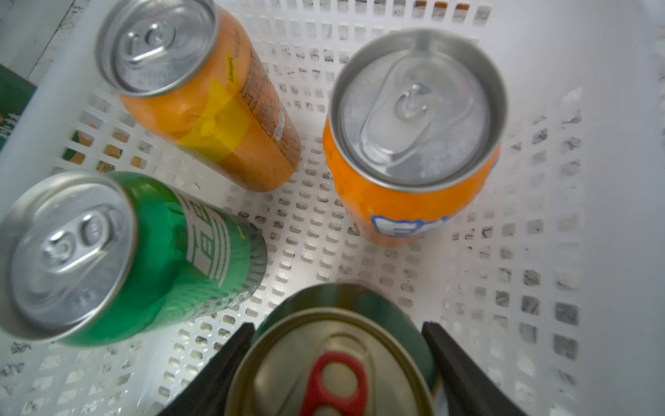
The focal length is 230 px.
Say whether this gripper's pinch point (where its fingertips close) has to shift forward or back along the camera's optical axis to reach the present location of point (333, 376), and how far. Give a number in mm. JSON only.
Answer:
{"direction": "back", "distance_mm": 33}

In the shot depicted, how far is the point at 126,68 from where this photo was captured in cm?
9.2

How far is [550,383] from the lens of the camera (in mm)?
85

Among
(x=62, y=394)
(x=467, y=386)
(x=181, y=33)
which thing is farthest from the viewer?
(x=62, y=394)

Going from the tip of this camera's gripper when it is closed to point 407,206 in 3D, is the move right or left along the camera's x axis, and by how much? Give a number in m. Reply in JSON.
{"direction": "right", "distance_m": 0.022}

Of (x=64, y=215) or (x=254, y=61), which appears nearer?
(x=64, y=215)

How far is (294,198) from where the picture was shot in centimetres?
19.4

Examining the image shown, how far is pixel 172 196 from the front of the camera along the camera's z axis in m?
0.096

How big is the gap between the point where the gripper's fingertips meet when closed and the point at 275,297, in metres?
0.096

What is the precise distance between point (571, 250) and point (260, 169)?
0.156 metres

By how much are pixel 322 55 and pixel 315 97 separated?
3.3cm

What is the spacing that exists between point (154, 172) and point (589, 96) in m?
0.232

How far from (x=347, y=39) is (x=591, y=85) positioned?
0.119 metres

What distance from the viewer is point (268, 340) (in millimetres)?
67

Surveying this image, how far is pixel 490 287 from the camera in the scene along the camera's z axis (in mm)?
131

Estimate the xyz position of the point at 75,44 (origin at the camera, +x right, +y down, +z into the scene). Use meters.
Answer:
(-0.132, -0.077, 0.118)

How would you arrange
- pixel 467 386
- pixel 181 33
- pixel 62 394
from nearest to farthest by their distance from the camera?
pixel 467 386, pixel 181 33, pixel 62 394

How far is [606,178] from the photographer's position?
0.260 ft

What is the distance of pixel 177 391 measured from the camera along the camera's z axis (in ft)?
0.564

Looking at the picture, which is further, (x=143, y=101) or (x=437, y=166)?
(x=143, y=101)

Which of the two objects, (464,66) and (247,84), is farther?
(247,84)

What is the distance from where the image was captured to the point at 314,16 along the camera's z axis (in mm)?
138

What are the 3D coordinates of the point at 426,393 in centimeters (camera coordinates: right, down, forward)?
(2.5, 4.6, 6.2)

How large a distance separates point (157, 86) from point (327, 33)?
0.101 m

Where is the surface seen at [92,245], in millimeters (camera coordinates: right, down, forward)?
(-78, 12, 75)

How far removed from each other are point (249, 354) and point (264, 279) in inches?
4.75

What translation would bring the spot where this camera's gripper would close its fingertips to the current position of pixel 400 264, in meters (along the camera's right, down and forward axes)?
(0.049, -0.011, 0.078)
